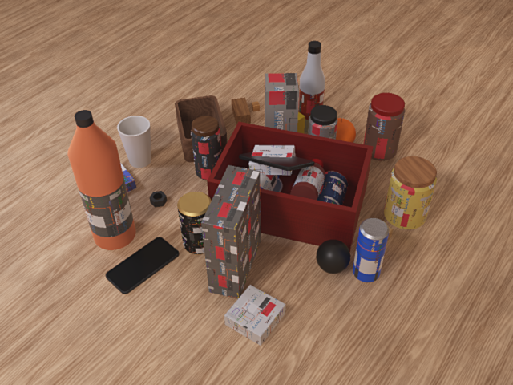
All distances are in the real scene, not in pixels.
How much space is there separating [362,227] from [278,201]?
180mm

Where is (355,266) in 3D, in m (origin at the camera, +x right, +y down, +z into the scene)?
(0.190, 0.142, 1.147)

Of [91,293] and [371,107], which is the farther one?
[371,107]

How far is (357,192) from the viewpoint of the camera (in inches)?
45.87

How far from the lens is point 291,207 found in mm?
1170

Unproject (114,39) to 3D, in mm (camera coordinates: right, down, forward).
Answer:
(-431, -463, 1812)

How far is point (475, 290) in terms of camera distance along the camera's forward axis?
114.2 centimetres

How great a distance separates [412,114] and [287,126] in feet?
1.302

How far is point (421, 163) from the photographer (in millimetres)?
1199

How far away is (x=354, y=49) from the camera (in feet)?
5.771

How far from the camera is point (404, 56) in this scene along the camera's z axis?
5.670ft

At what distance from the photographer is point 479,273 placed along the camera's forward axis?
117.2cm

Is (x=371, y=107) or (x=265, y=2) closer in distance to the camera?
(x=371, y=107)

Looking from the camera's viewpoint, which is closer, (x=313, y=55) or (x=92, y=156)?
(x=92, y=156)

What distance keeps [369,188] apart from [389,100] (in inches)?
7.87

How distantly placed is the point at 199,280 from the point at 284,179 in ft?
1.091

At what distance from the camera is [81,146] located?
3.446ft

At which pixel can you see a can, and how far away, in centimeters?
(370, 249), 108.5 centimeters
